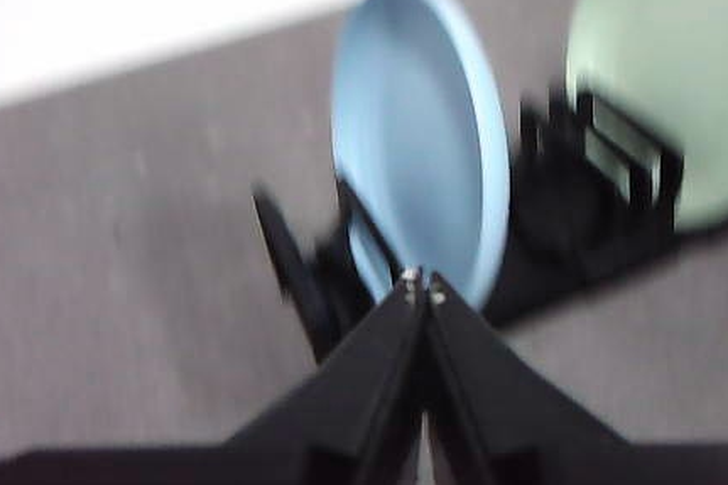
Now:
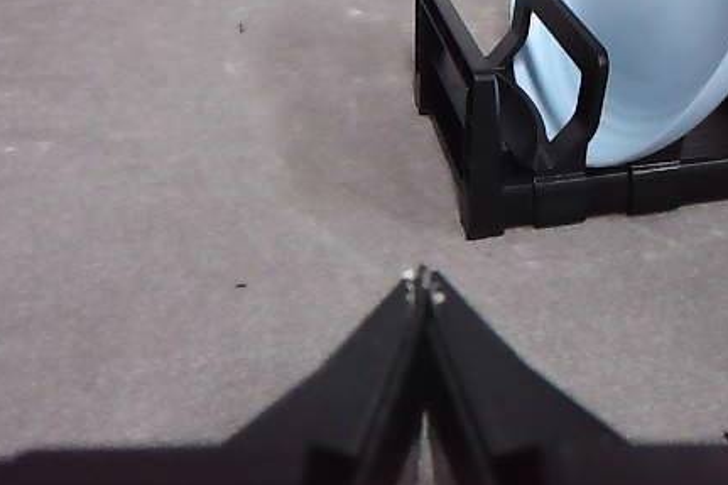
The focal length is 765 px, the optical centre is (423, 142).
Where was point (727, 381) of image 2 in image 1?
out of view
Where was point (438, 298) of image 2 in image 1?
on the gripper
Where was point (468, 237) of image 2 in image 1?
hidden
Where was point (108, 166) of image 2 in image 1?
[30, 421]
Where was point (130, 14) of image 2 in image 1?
[13, 240]
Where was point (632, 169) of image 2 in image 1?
hidden
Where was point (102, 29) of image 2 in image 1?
out of view
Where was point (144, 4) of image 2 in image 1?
[23, 225]
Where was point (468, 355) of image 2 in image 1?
on the gripper
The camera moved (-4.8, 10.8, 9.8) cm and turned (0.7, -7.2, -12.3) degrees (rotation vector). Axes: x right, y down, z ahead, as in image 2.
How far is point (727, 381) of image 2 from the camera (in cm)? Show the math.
Match in image 1: out of view, so can't triangulate
Depth ≈ 26.2 cm
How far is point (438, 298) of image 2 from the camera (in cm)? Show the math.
Match in image 1: it moves with the camera, so can't triangulate
Depth ≈ 11.7 cm
